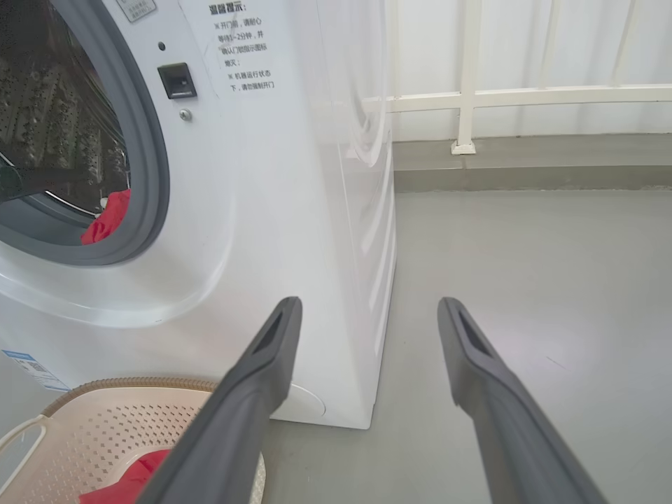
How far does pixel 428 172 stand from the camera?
102.5 centimetres

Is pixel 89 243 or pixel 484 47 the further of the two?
pixel 484 47

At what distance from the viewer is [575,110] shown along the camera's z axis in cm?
103.1

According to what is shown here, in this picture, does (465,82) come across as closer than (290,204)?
No

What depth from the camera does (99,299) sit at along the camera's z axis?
422mm

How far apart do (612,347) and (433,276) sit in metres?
0.343

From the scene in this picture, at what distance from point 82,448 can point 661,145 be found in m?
1.494

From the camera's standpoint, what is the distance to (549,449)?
5.5 cm

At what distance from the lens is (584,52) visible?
0.915 m

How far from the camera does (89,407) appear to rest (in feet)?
1.470

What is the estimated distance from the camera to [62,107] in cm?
60.3

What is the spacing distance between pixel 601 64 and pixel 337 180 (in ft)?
3.525

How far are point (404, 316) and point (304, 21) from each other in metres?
0.533

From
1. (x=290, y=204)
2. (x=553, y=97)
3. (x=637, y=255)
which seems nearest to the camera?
(x=290, y=204)

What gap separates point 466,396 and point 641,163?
3.782 ft

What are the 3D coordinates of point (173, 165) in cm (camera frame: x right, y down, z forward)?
(-13.0, -6.8, 28.9)

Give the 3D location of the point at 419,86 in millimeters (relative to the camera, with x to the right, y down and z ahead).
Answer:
(251, -495, 1056)

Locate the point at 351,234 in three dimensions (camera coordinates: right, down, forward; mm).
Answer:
(14, -15, 328)

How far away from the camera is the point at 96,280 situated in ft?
1.321

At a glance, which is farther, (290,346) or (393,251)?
(393,251)

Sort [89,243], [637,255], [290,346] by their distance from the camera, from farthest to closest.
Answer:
[637,255]
[89,243]
[290,346]

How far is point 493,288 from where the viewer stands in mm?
682

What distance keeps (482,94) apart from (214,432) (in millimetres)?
1137
